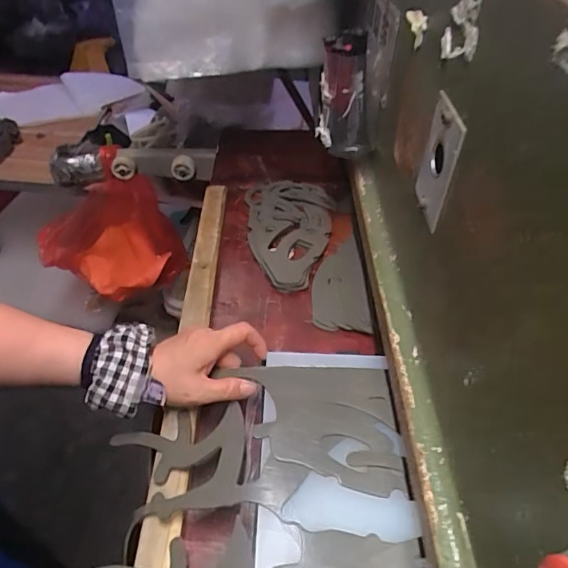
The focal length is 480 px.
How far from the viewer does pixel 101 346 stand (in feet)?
1.40

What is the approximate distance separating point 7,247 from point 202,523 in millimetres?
1384

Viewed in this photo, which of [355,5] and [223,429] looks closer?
[223,429]

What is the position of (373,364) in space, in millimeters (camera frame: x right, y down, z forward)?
(87, 78, 475)

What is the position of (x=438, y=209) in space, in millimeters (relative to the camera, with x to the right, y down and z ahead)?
(120, -58, 370)

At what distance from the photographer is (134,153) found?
0.83m

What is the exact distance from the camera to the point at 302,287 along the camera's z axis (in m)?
0.60

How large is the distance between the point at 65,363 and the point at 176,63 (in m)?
0.38

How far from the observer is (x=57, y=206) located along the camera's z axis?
1443 millimetres

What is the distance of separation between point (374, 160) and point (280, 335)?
236 mm

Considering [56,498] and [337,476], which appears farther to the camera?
[56,498]

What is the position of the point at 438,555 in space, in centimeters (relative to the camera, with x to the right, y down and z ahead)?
(9.6, 16.9, 31.2)

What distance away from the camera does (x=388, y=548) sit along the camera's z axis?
365mm

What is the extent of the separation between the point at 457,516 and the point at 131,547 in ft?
0.82

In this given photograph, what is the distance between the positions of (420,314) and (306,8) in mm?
396

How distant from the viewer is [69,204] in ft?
4.71

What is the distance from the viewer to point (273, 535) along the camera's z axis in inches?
14.53

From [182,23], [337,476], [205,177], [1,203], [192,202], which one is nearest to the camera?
[337,476]

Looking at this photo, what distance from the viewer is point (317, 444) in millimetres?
414

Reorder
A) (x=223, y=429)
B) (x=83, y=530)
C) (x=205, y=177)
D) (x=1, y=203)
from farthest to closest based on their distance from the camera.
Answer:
(x=1, y=203), (x=83, y=530), (x=205, y=177), (x=223, y=429)

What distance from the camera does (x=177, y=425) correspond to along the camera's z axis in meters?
0.45

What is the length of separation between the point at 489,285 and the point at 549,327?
6.6 cm

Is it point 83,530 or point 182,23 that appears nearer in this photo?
point 182,23
